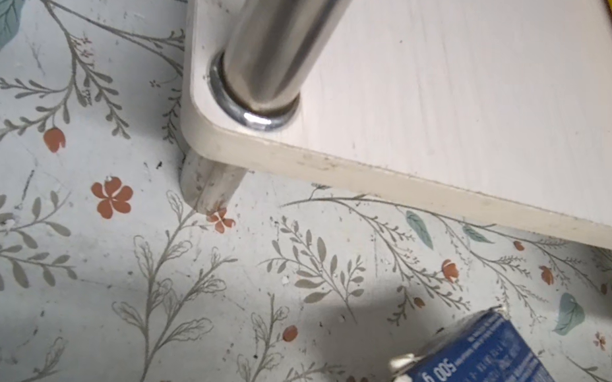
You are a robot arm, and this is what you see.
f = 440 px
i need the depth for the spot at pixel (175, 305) 167 mm
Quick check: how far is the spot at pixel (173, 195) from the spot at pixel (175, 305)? 46 mm
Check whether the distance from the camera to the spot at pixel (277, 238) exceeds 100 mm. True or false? True
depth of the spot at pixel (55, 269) 153 mm
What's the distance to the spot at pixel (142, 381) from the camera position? 148 mm
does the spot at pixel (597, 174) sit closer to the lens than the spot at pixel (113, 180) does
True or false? False
